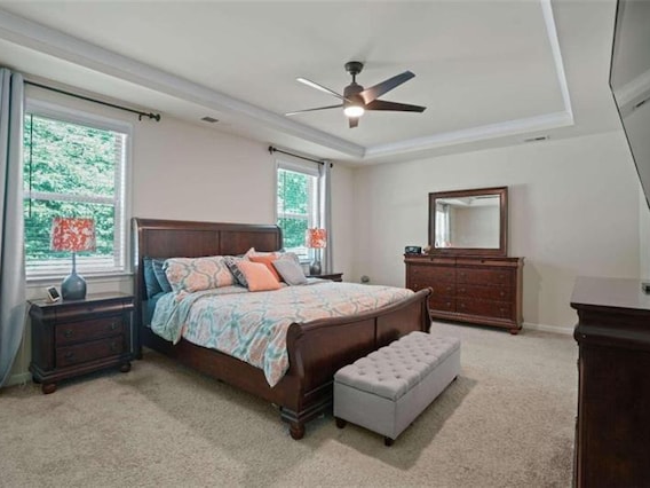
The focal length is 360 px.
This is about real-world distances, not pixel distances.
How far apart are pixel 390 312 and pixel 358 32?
7.29 feet

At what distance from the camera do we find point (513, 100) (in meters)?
3.93

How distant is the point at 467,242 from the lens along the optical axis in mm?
5542

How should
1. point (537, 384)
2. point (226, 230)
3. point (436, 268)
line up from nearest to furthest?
point (537, 384) < point (226, 230) < point (436, 268)

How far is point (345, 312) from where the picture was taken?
2773mm

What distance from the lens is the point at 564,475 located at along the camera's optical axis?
1908 millimetres

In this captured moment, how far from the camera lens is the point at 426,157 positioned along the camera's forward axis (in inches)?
234

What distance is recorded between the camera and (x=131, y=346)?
11.3 feet

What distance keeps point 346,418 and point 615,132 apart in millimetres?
4788

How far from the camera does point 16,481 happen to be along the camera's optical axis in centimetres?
184

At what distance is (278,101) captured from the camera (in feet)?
13.1

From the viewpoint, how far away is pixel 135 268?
12.3ft

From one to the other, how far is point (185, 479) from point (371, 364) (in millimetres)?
1268

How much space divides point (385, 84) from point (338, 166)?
146 inches

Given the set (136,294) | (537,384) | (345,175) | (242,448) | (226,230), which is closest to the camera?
(242,448)

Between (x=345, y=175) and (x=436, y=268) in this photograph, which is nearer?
(x=436, y=268)

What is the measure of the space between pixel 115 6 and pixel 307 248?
3890 millimetres

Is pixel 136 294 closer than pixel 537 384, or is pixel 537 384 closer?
pixel 537 384

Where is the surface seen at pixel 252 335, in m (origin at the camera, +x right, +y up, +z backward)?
(-0.50, -0.63, -2.49)

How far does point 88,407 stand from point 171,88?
2.81m

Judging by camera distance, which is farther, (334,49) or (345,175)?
(345,175)

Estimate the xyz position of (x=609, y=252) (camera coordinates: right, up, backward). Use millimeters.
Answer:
(3566, -108, -4532)

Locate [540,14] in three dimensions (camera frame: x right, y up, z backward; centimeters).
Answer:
(145, 155, -243)
